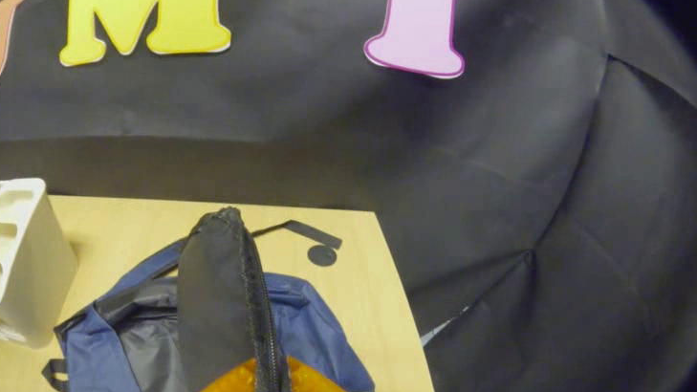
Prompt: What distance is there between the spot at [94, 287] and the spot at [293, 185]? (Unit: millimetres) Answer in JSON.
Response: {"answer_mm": 443}

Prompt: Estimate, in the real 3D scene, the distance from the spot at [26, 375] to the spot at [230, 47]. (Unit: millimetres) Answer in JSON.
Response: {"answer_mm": 677}

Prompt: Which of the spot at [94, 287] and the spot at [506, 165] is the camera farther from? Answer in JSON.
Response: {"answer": "spot at [506, 165]"}

